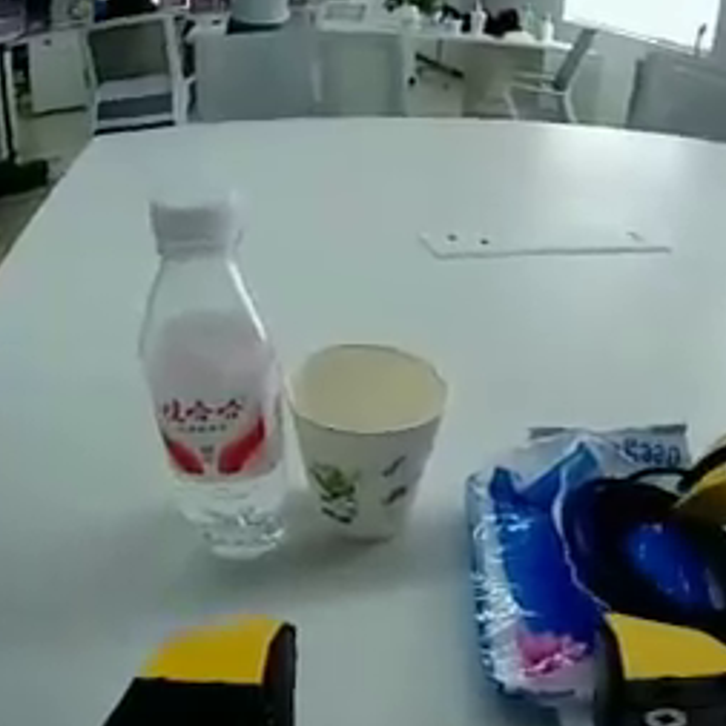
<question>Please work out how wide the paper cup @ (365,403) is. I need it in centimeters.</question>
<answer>~6.2 cm</answer>
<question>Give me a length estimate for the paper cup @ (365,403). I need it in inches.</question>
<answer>~3.5 in</answer>
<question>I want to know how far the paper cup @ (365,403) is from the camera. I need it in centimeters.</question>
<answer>~29.4 cm</answer>
